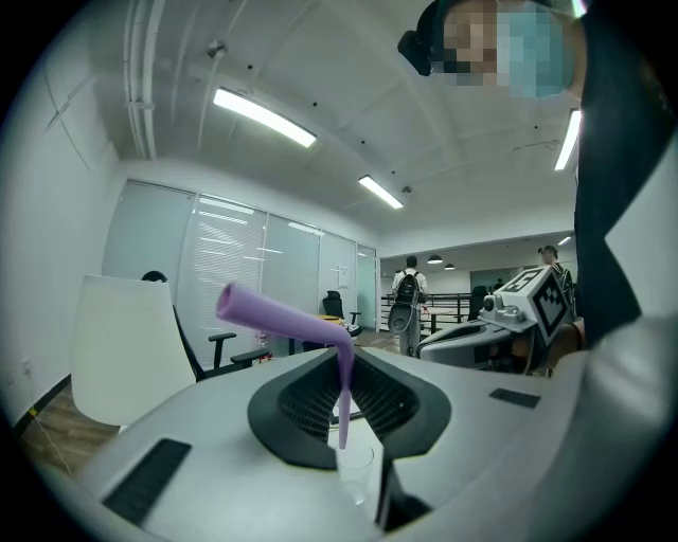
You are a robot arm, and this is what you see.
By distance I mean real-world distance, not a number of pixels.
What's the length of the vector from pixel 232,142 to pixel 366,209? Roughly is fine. About 3.4 m
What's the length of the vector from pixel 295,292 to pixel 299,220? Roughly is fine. About 1.3 m
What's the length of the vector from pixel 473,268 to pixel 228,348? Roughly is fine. About 8.6 m
